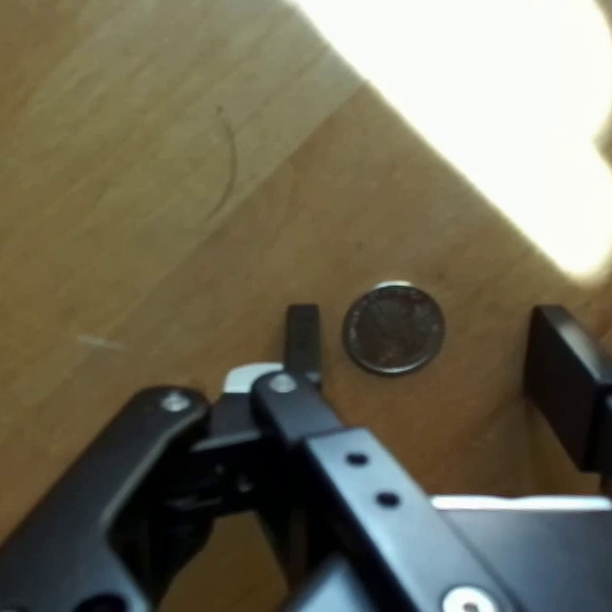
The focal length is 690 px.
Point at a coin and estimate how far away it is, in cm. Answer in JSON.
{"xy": [396, 317], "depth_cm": 16.6}
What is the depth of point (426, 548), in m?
0.08
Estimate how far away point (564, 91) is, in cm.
14.7
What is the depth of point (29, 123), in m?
0.15
